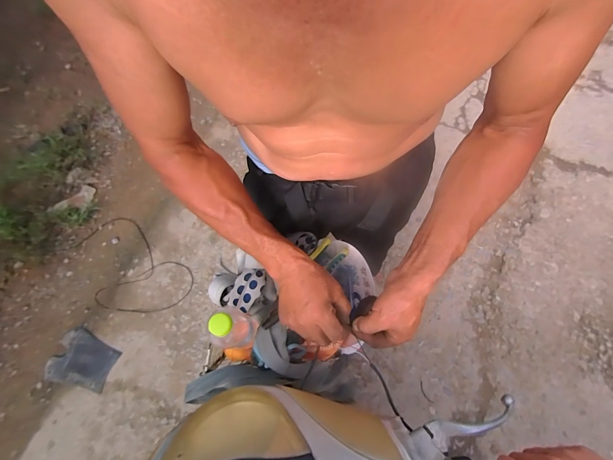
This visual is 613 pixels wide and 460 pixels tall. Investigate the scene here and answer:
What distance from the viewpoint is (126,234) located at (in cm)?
156.5

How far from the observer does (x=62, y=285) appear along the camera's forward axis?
1472mm

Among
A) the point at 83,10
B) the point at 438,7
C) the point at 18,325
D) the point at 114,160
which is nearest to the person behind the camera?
the point at 438,7

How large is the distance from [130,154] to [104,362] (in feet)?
3.758

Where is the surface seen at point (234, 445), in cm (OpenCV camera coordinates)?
(-7.2, 21.5, 29.0)

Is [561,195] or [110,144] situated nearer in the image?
[561,195]

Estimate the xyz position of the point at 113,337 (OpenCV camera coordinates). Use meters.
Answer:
(-0.898, 0.502, 1.357)

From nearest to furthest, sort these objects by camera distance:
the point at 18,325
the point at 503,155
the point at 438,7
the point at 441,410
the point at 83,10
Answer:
the point at 438,7
the point at 83,10
the point at 503,155
the point at 441,410
the point at 18,325

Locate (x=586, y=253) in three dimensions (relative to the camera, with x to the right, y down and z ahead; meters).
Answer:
(1.322, 0.113, 1.375)

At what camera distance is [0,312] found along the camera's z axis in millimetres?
1409

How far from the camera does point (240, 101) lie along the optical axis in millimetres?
264

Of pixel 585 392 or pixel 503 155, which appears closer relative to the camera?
pixel 503 155

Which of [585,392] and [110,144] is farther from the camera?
[110,144]

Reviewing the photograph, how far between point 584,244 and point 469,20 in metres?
1.708

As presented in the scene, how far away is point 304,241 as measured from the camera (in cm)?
58.0

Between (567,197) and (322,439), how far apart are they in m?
1.845

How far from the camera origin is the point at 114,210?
5.335 ft

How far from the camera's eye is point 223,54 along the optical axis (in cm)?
22.2

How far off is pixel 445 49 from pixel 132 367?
61.67 inches

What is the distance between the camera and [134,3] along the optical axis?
0.671 ft

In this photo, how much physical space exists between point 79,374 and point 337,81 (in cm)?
165.3

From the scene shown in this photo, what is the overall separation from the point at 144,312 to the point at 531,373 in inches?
68.17

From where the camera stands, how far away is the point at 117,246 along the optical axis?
5.050 feet
